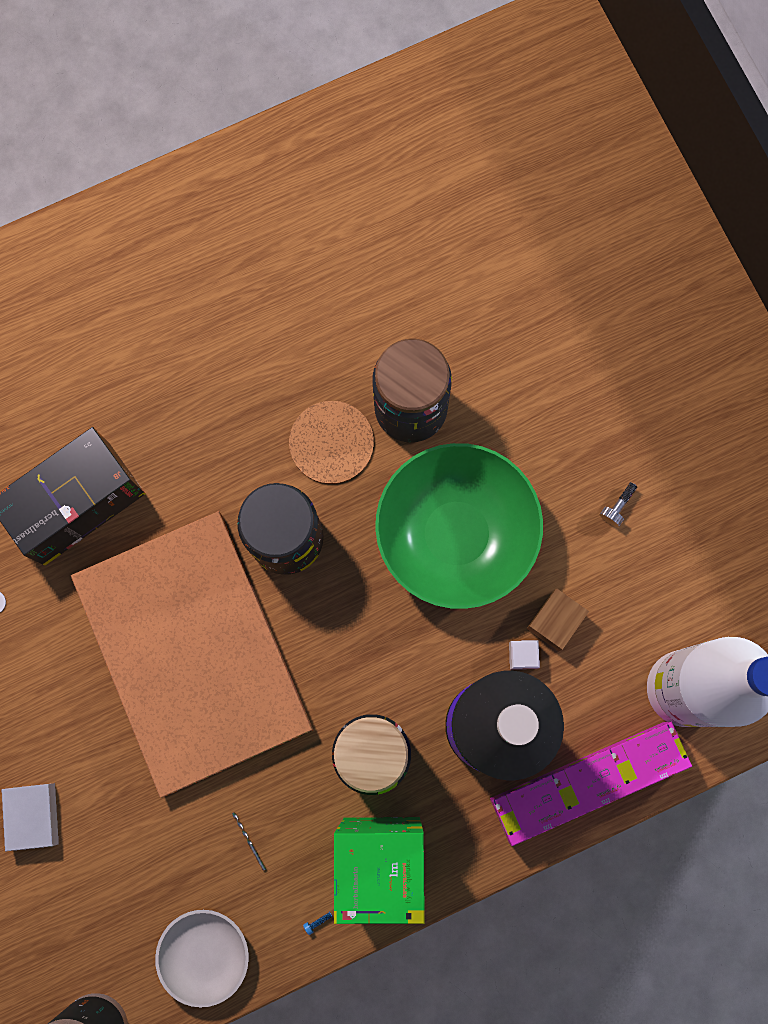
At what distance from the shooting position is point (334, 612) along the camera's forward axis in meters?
1.28

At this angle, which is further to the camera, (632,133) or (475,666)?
(632,133)

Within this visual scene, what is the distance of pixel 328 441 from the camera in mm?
1309

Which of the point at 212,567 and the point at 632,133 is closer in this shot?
the point at 212,567

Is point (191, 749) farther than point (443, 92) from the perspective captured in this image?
No

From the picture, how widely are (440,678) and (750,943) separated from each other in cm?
96.6

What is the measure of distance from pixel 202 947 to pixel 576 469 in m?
0.60

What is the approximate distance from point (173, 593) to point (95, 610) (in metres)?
0.08

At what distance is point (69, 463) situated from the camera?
1.23 m

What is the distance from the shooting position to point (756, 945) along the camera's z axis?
1936mm

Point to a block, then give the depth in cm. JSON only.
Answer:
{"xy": [557, 620], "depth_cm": 124.7}

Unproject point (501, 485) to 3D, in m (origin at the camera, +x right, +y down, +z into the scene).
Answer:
(0.118, -0.027, 1.280)

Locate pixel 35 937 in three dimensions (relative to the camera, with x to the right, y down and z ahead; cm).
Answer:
(-33.7, 41.2, 123.4)

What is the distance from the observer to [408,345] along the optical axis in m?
1.20

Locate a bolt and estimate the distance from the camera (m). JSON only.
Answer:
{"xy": [618, 507], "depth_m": 1.281}

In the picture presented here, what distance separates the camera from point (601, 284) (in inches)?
52.68

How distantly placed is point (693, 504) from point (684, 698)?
0.846 feet

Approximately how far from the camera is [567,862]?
1960 millimetres

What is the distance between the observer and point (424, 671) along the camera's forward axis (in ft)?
4.17
